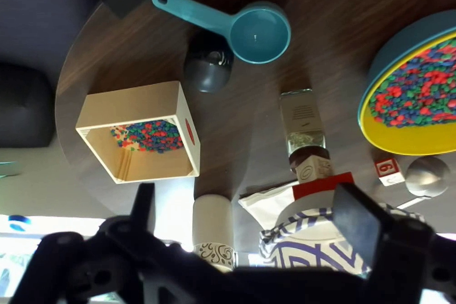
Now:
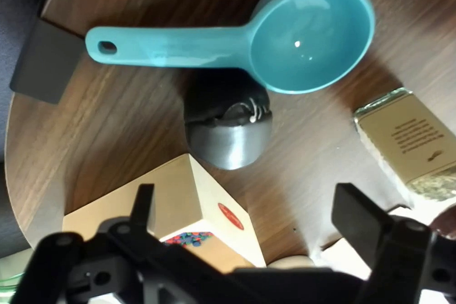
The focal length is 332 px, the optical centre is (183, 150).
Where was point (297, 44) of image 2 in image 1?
[255, 36]
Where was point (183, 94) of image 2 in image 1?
[189, 42]
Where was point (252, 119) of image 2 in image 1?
[220, 63]
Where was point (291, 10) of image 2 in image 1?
[256, 17]
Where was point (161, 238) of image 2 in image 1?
[148, 118]
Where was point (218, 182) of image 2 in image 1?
[189, 109]
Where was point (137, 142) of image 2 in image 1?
[153, 61]
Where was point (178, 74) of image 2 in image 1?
[192, 29]
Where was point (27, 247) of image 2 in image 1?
[1, 145]
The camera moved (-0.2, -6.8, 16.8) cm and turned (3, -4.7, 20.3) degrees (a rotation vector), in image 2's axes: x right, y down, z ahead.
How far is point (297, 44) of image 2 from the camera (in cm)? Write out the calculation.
In image 1: (255, 36)
Lens distortion: small
Corrected for the turn = (255, 36) rotated by (-3, 4.7, -20.3) degrees = (241, 31)
Shift in x = 241 - 297 = -56 px
Pixels from centre = 241 - 183 = 58 px
Depth = (focal length × move right - pixels from centre × move ahead) / shift = (332 × (-0.2) - 58 × 16.8) / (-56) = (-66.4 - 974.4) / (-56) = -1040.8 / (-56) = 18.6 cm
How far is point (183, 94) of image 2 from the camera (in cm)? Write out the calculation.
In image 1: (189, 42)
Lens distortion: small
Corrected for the turn = (189, 42) rotated by (-3, 4.7, -20.3) degrees = (181, 60)
Shift in y = 60 - 94 = -34 px
Pixels from centre = 60 - 150 = -90 px
Depth = (focal length × move down - pixels from centre × move ahead) / shift = (332 × (-6.8) - (-90) × 16.8) / (-34) = (-2257.6 - (-1512)) / (-34) = -745.6 / (-34) = 21.9 cm
